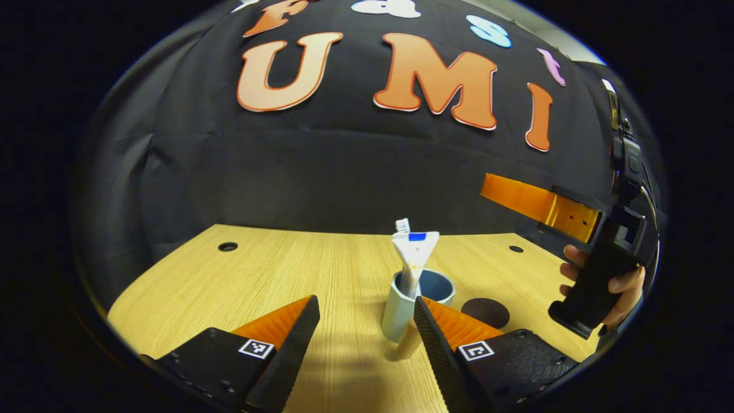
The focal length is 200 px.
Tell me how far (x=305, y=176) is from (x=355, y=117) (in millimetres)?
223

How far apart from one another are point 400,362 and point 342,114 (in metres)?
0.584

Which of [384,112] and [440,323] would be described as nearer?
[440,323]

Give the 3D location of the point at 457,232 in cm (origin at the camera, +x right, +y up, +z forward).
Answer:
(30.3, -9.6, 61.1)

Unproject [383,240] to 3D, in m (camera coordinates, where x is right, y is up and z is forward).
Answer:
(0.048, -0.112, 0.570)

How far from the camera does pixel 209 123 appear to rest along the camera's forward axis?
43.1cm

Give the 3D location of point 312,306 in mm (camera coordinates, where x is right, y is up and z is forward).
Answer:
(-42, -86, 130)

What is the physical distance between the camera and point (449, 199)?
1.859 feet

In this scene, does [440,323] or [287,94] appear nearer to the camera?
[440,323]

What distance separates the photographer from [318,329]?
9.15 inches

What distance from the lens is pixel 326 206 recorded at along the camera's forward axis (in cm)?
55.5

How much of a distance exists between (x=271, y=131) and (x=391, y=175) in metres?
0.360

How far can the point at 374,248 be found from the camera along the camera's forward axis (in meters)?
0.522

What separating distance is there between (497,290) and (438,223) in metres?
0.308

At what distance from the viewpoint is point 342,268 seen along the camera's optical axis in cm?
41.3

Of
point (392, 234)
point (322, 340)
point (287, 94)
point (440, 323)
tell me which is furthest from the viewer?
point (392, 234)

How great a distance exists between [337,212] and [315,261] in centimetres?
18.3

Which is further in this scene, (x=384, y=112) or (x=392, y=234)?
(x=392, y=234)

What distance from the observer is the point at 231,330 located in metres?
0.183

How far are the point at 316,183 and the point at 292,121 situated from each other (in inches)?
8.14

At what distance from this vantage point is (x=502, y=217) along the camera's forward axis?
598mm

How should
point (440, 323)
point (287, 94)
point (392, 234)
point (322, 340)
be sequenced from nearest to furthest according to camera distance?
point (440, 323) → point (322, 340) → point (287, 94) → point (392, 234)

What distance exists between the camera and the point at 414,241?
201mm
